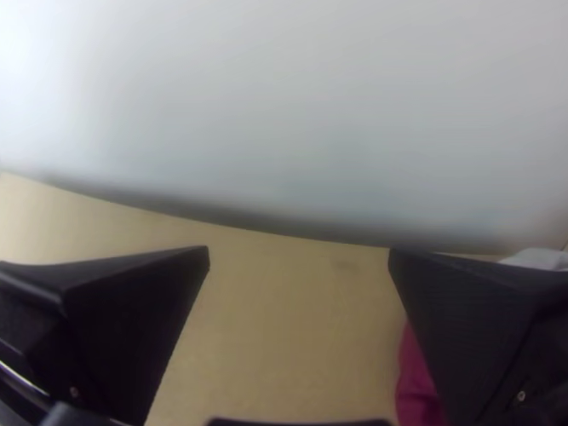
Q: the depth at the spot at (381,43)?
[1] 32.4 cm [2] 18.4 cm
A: [1]
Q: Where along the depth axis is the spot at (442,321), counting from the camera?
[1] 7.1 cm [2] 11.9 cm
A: [1]
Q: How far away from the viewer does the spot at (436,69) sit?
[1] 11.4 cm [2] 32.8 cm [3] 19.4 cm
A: [2]
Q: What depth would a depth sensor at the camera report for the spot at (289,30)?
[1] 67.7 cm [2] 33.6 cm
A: [2]
